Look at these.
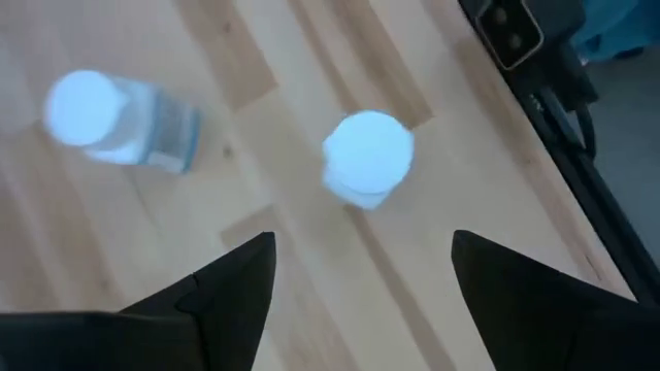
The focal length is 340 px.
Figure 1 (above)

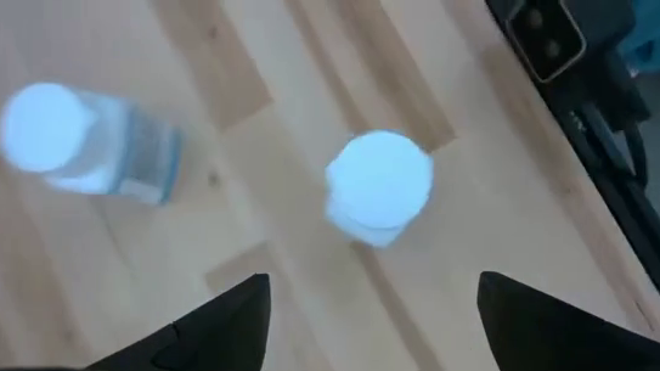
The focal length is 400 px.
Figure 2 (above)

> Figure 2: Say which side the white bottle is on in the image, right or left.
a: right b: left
b
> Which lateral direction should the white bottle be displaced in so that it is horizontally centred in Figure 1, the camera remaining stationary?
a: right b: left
a
